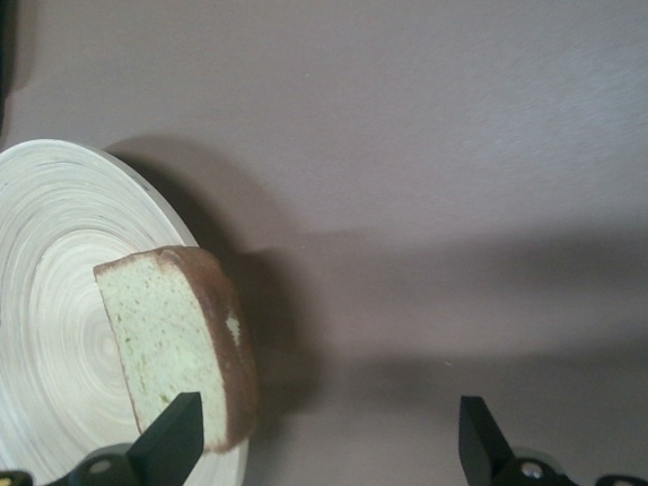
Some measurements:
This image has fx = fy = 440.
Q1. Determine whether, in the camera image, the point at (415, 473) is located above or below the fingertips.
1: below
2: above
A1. 1: below

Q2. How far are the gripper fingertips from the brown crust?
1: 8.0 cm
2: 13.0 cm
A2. 1: 8.0 cm

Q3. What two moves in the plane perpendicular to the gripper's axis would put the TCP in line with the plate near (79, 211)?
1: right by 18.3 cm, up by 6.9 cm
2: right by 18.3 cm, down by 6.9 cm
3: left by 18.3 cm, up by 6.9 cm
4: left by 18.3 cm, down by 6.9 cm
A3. 3: left by 18.3 cm, up by 6.9 cm

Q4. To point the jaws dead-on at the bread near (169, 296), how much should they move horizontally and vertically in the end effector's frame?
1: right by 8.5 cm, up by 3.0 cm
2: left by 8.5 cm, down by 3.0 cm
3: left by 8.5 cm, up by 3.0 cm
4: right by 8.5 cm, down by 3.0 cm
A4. 3: left by 8.5 cm, up by 3.0 cm

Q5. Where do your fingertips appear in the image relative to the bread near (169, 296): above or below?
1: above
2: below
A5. 2: below

